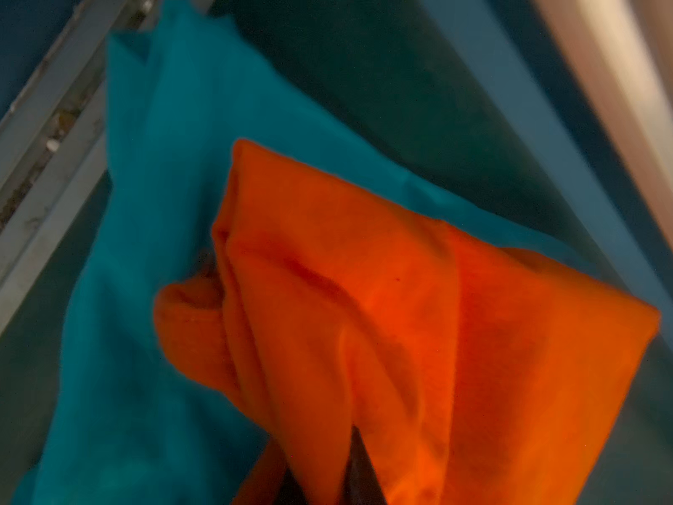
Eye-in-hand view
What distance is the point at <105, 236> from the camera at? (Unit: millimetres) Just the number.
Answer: 103
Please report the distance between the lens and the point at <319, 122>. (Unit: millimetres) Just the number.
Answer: 124
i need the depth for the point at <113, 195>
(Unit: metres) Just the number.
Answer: 0.104
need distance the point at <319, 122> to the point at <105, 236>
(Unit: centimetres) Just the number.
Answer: 9.4
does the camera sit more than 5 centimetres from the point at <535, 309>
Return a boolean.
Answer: true
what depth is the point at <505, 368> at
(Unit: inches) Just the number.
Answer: 4.7
